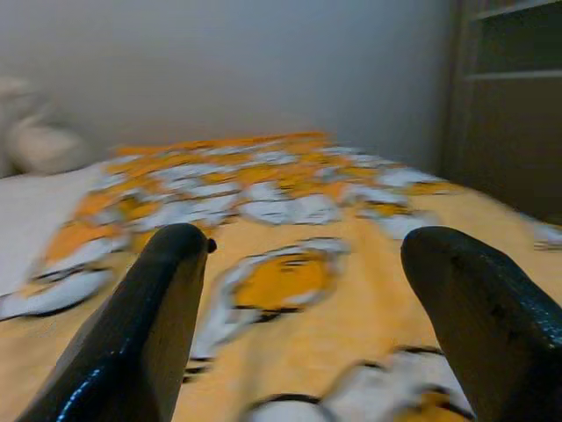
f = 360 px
Looking through the camera, point (337, 282) is about 412 millimetres away.
The distance separating point (214, 313) and point (253, 163) is roughly 676 millimetres.
The depth at point (313, 378) is 300 millimetres.
Between point (253, 163) and point (139, 199), the one that comes first in depth is point (139, 199).
The image puts point (214, 313) at a depth of 375 millimetres.
